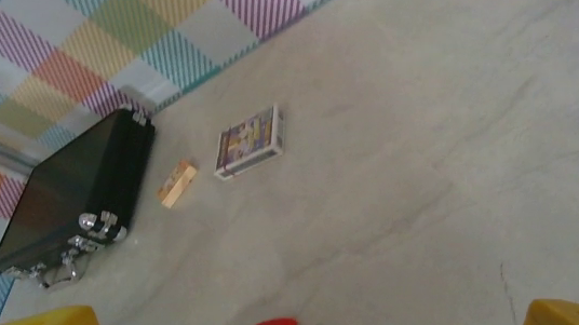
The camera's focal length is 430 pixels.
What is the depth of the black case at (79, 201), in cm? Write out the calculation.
True size: about 29.6 cm
Edges: (42, 284), (123, 108)
Apparent size = sqrt((123 - 42)^2 + (284 - 108)^2) = 194 px
Depth = focal length * true size / apparent size = 430 * 29.6 / 194 = 65.6 cm
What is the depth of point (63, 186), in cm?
62.3
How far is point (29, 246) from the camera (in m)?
0.600
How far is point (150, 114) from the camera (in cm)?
77.1
